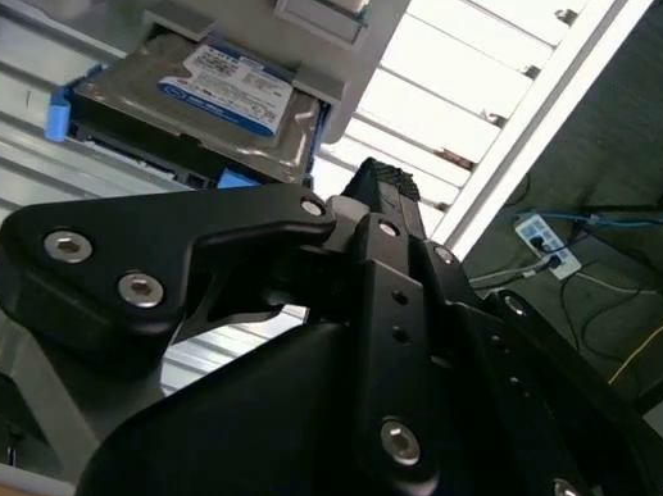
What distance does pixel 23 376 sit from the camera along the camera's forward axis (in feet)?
0.244

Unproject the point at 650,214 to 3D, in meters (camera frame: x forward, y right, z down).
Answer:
(1.240, 0.803, -0.083)

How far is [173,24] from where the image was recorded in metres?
0.296

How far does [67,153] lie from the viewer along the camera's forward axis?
398 millimetres

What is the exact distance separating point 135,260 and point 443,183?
340 millimetres

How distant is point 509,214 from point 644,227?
1.160 feet

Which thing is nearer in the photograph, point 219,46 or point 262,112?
point 262,112

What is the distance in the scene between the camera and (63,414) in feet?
0.223

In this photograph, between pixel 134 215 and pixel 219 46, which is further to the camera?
pixel 219 46

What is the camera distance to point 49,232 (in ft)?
0.244

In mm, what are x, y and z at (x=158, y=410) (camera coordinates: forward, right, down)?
(63, -21, 20)

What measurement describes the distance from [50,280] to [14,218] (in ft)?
0.043

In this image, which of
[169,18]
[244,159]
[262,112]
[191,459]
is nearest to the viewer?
[191,459]

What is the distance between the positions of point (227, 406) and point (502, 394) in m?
0.042

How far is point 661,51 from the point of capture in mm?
1080

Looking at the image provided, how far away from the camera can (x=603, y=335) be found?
5.122ft

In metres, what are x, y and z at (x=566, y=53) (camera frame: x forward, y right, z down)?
(0.328, 0.158, -0.131)

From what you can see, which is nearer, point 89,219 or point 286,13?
point 89,219

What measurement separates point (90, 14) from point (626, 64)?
1.163 meters

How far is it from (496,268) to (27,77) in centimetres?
130.0

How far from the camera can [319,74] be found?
33.3 centimetres

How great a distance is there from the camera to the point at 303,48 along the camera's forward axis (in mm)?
330

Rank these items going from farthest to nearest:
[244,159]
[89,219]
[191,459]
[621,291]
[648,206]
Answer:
[621,291] > [648,206] > [244,159] > [89,219] > [191,459]
